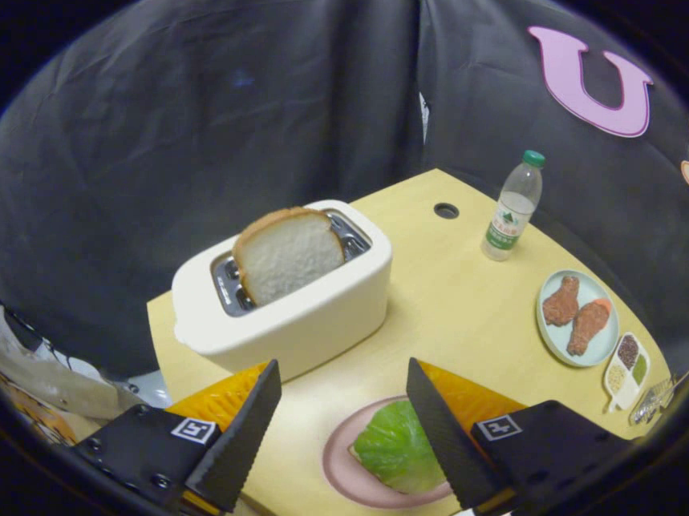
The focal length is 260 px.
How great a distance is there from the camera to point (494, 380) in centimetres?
27.4

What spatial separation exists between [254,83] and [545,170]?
66.5cm

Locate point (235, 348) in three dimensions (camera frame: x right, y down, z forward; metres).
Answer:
(-0.085, 0.080, 0.180)

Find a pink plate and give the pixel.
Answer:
(345, 466)

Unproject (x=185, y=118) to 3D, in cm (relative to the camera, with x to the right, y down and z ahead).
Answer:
(-32.9, -33.3, 39.2)

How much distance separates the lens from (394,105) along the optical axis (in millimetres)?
565

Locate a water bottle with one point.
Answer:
[513,206]

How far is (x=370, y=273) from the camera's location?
22.3 centimetres

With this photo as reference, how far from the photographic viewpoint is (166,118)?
1.198 feet

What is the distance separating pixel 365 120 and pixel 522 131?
39.0 cm

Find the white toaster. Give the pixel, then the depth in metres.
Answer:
(305, 318), 0.202 metres

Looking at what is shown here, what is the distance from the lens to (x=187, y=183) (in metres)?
0.50

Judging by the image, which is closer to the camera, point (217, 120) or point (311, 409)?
point (311, 409)

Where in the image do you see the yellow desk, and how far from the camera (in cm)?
[449, 302], 37.0 cm

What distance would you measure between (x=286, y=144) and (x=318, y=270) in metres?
0.47

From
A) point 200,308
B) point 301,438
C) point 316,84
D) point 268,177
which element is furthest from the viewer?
point 268,177

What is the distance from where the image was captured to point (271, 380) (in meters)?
0.12

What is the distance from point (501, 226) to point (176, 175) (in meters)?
0.65

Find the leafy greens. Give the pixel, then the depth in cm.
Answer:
(393, 446), 21.9 cm

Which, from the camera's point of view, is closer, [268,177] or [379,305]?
[379,305]

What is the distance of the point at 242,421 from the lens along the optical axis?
7.5 cm

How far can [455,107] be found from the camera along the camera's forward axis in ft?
1.69
